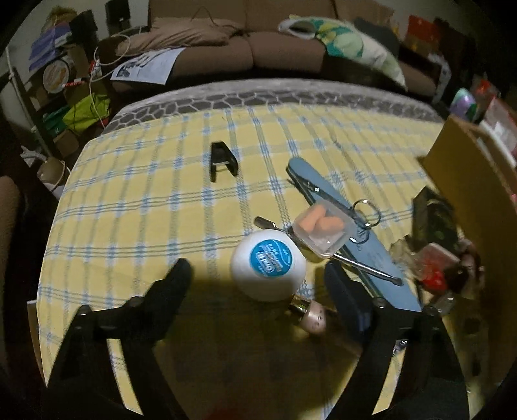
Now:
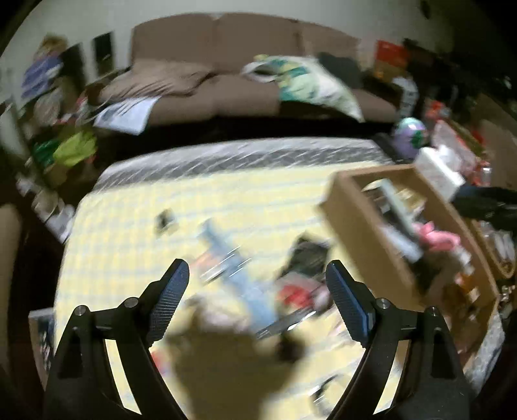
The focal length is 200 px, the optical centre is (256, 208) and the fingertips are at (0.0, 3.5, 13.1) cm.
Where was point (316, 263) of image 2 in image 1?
[450, 228]
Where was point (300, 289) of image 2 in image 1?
[443, 264]
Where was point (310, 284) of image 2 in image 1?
[451, 256]
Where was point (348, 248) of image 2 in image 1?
[463, 213]
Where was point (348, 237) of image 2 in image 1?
[460, 202]
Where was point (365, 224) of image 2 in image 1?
[499, 185]
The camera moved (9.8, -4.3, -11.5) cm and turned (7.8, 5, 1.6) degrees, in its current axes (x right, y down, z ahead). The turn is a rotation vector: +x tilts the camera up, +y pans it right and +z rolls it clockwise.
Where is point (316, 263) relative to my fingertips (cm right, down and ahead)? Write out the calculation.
Same point in image 1: (450, 228)
Lens distortion: too large to triangulate
Estimated depth ≈ 24.7 cm
Right of the camera ≈ 7.8 cm
Down from the camera ≈ 7.1 cm
From the fingertips = (right, down, depth) − fingertips = (7.8, 7.1, 24.7) − (0.0, 3.5, 13.1) = (7.8, 3.6, 11.6) cm
If I closed now, would that point be between the fingertips? no
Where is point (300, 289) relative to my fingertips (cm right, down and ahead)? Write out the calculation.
Same point in image 1: (443, 264)
Lens distortion: too large to triangulate
Estimated depth ≈ 23.2 cm
Right of the camera ≈ 5.5 cm
Down from the camera ≈ 10.1 cm
From the fingertips = (right, down, depth) − fingertips = (5.5, 10.1, 23.2) − (0.0, 3.5, 13.1) = (5.5, 6.6, 10.1) cm
If I closed now, would that point be between the fingertips? no
